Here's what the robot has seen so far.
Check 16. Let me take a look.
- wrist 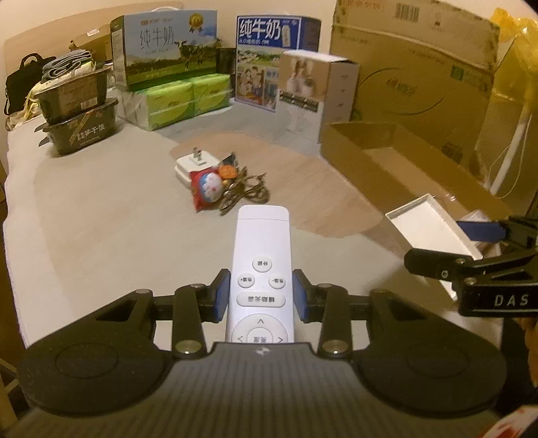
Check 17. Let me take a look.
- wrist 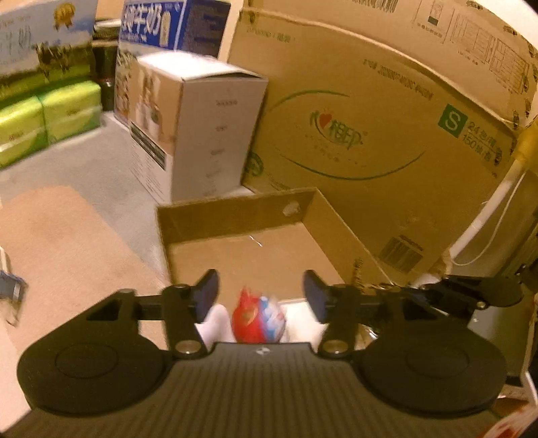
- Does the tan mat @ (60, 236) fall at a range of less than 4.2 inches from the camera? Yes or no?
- no
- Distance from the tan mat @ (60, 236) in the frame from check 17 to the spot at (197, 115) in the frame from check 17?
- about 8.9 inches
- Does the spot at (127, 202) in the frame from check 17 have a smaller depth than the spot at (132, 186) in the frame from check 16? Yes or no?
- yes
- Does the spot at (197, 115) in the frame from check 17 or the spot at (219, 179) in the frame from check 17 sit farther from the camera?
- the spot at (219, 179) in the frame from check 17
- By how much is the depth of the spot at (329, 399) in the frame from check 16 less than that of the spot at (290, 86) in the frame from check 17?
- 9.8 inches
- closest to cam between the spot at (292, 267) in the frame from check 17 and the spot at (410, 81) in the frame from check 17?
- the spot at (410, 81) in the frame from check 17
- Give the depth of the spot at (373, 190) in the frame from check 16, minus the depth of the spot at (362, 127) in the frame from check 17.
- 3.5 inches
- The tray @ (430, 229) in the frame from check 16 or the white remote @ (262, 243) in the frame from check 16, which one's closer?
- the white remote
